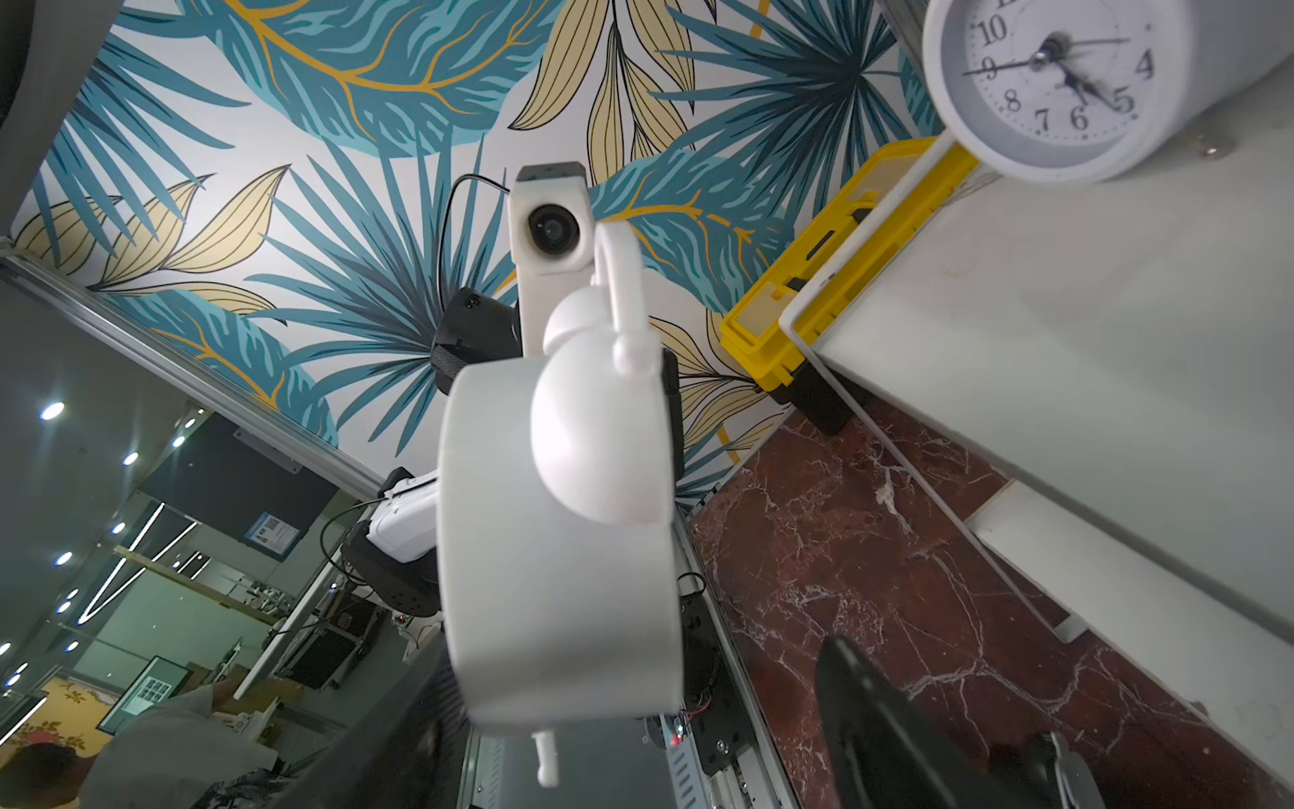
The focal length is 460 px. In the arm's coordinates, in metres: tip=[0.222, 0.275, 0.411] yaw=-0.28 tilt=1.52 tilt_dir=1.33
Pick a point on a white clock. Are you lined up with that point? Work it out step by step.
White clock: pixel (1067, 85)
Spot straight below the gripper: (820, 781)
Error right in the picture ≈ 0.168 m
Error up in the picture ≈ 0.117 m
Picture right, in the arm's axes = (cos(yaw), sin(yaw)) = (cos(-0.28), sin(-0.28)) = (0.961, -0.276)
Picture up, in the arm's axes = (-sin(yaw), cos(yaw)) = (0.276, 0.961)
Move = error right × picture right + error up × picture up = 0.168 × (0.961, -0.276) + 0.117 × (0.276, 0.961) = (0.194, 0.066) m
Target = tip + move = (0.222, 0.275) + (0.194, 0.066) = (0.416, 0.341) m
Distance to move = √(0.194² + 0.066²) = 0.205 m
Lined up (within 0.02 m)? 0.205 ≥ 0.02, so no
